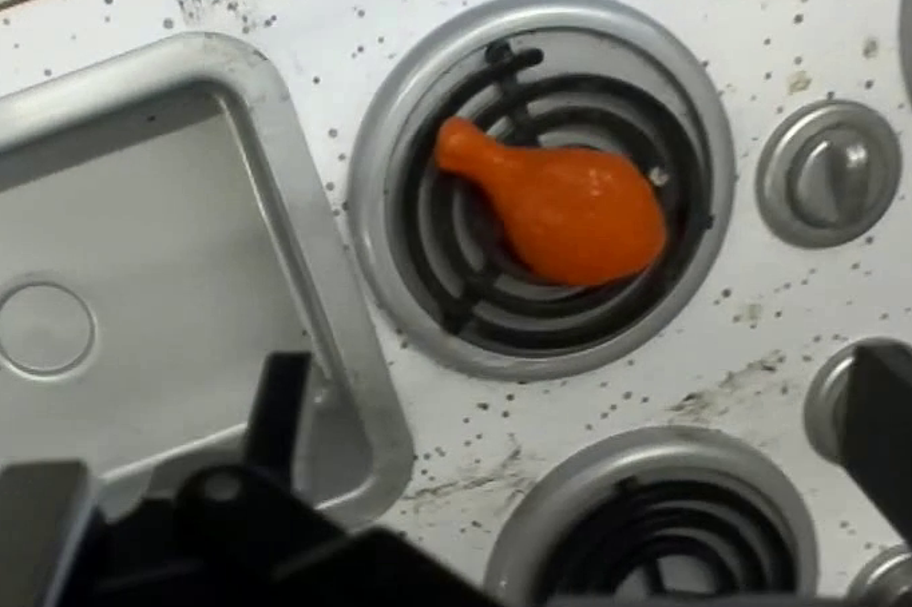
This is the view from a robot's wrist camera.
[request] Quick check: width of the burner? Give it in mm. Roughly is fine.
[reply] 129 mm
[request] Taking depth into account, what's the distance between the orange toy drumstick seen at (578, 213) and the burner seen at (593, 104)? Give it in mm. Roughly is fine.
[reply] 38 mm
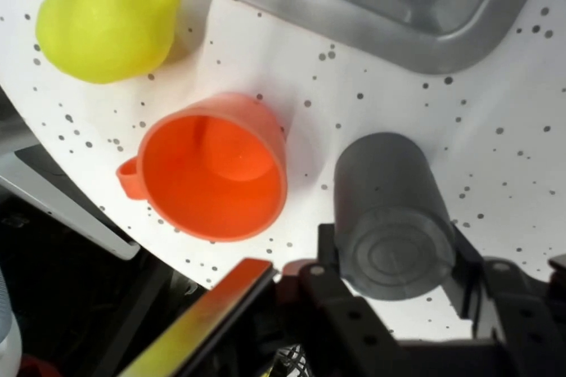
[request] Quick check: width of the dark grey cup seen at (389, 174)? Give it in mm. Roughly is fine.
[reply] 39 mm
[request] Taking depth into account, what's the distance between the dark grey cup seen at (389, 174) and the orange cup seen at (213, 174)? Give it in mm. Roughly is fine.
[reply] 86 mm
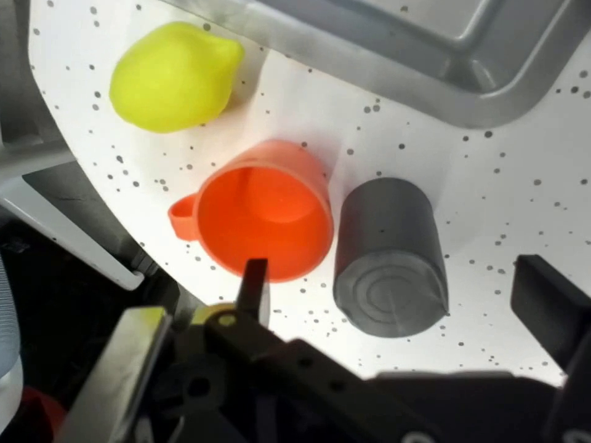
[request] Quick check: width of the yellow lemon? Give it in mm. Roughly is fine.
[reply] 42 mm
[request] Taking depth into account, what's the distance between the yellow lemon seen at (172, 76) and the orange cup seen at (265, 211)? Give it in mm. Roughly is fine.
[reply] 80 mm
